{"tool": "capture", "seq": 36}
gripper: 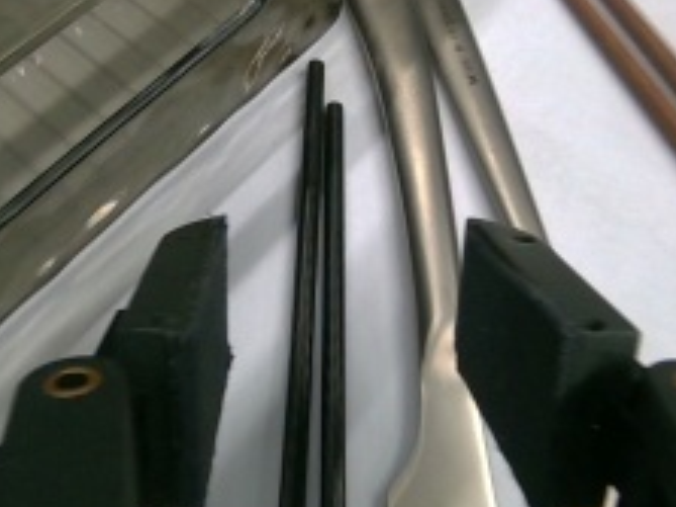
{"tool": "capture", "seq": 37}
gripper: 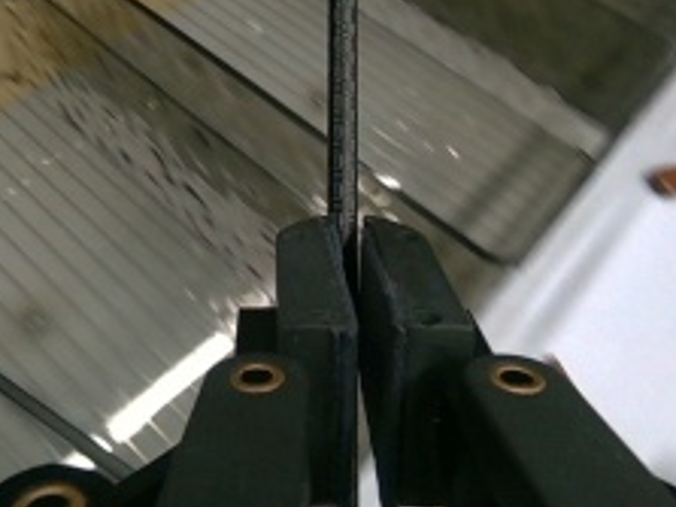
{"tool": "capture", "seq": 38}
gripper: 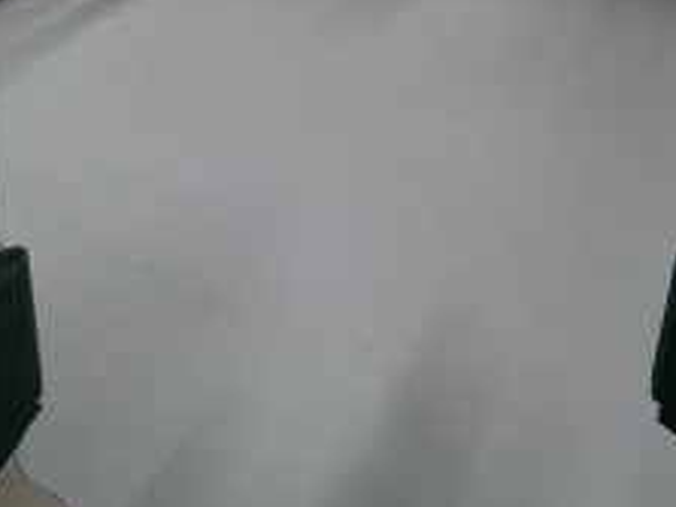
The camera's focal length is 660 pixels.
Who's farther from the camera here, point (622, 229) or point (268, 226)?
point (622, 229)
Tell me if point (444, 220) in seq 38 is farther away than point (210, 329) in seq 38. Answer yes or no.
Yes.
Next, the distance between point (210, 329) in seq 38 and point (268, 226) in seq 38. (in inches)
1.4
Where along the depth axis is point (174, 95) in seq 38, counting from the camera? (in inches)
7.8
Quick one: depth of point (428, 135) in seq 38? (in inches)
8.4
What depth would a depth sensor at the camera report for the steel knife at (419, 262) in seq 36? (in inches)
5.8
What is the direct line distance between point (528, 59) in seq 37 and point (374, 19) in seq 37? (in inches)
3.6
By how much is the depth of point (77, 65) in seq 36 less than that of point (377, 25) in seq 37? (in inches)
10.5
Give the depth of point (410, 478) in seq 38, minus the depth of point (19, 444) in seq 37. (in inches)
-3.4
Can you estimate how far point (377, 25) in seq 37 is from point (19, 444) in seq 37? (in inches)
11.2
